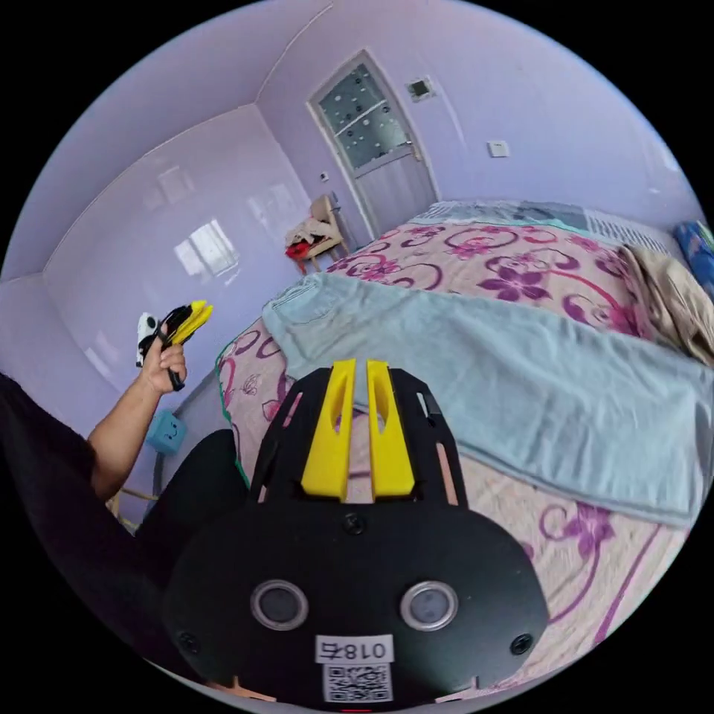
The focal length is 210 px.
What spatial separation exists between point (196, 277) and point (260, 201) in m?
1.023

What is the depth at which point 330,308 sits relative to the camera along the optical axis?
0.455m

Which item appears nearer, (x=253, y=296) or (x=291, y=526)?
(x=291, y=526)

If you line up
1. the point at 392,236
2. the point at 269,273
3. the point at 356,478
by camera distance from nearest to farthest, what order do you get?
the point at 356,478
the point at 392,236
the point at 269,273

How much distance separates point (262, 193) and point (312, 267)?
3.341 ft

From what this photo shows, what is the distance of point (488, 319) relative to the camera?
0.914 ft

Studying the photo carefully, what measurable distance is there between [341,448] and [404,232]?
0.931 meters

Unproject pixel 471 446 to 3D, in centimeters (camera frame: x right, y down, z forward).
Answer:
(10.8, 7.9, 17.8)

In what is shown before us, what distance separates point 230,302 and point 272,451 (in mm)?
2352

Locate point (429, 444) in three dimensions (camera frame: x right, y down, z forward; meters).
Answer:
(0.026, 0.029, 0.072)

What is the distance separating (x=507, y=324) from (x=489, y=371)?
0.092 m

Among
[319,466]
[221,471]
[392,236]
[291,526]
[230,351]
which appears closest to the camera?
[291,526]

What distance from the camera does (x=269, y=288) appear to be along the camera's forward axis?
207.9 centimetres

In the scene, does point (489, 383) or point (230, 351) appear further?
point (230, 351)

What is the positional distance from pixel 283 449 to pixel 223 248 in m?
2.396

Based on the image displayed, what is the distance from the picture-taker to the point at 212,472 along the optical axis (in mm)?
270

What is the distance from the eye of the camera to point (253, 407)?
354 millimetres

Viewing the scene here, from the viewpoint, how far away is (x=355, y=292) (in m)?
0.475

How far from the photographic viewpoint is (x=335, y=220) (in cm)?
178.7

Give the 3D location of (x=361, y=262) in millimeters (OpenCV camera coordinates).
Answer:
(4, -352, 673)

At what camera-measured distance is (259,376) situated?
0.408 meters

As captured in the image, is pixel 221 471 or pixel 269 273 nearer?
pixel 221 471

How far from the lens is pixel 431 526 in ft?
0.142
